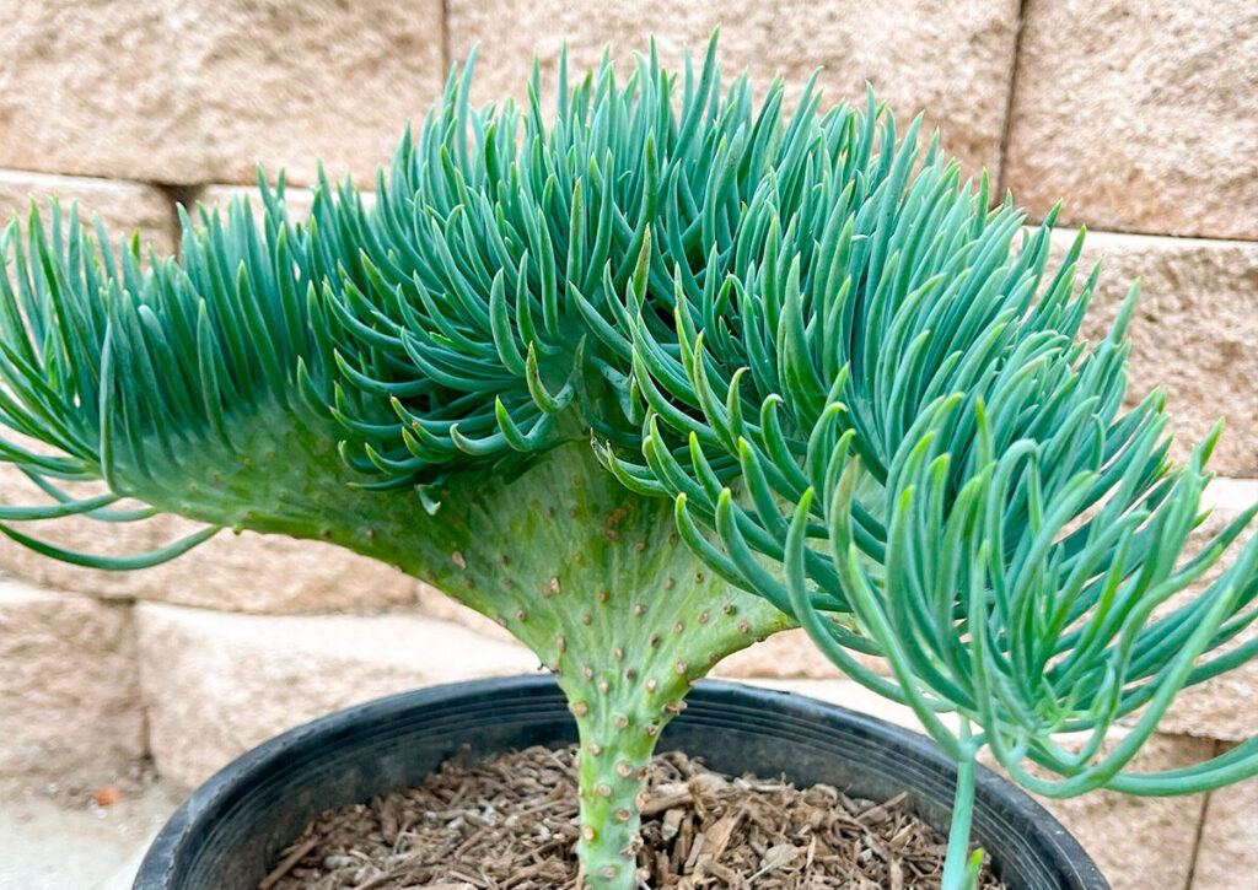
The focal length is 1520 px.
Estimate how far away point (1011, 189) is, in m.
0.947
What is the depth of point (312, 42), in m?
0.990
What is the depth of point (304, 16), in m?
0.983
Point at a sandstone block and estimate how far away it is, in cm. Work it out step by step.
Position in the image: (286, 675)
Opposite edges: (144, 694), (525, 648)
Apparent size = sqrt((525 - 144)^2 + (694 - 648)^2) = 384 px
True size: about 27.0 cm
Distance from the camera = focal length * true size / apparent size = 1520 * 27.0 / 384 = 106.9 cm
